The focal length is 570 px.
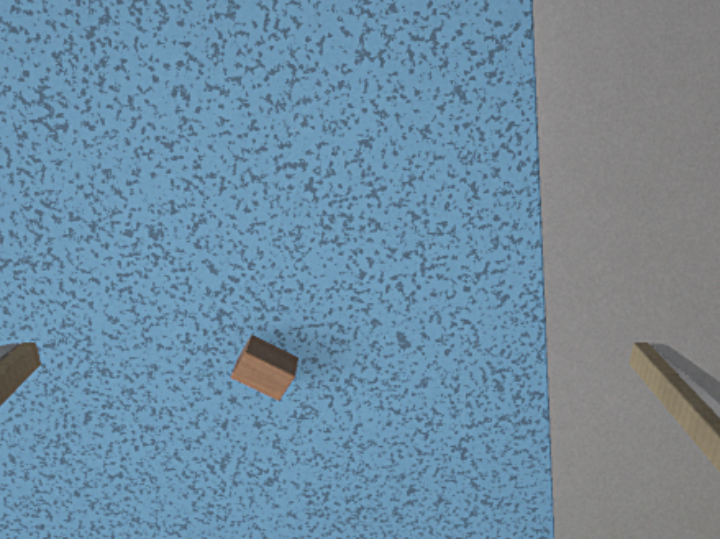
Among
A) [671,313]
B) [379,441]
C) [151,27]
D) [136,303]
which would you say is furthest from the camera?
[671,313]

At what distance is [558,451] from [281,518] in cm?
105.5

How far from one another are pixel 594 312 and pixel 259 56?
1060 mm

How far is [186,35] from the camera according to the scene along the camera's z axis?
0.33 metres

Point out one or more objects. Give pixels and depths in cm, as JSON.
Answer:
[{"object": "block", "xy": [264, 367], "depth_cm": 38.6}]

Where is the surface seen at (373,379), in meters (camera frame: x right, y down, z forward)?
(0.010, 0.082, 0.422)

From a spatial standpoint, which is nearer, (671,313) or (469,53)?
(469,53)

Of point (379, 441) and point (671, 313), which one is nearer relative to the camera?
point (379, 441)

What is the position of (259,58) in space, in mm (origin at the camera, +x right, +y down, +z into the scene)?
(-59, -124, 336)

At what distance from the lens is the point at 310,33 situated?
0.33 metres

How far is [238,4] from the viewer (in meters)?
0.33

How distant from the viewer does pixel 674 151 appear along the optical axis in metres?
1.08

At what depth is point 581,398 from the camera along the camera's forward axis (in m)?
1.29

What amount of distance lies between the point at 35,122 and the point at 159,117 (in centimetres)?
7.6

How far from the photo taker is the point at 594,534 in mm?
1456

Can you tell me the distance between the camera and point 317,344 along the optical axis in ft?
1.34

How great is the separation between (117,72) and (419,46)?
17.9 cm

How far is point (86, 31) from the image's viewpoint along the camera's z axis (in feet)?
1.08
